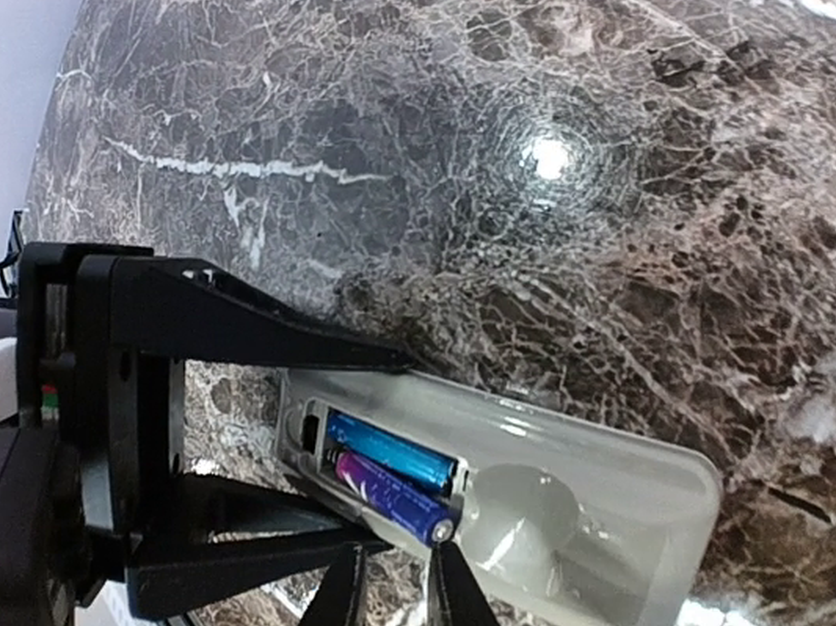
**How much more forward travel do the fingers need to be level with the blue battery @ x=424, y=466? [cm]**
approx. 3.5cm

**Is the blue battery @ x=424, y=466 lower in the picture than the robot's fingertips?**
no

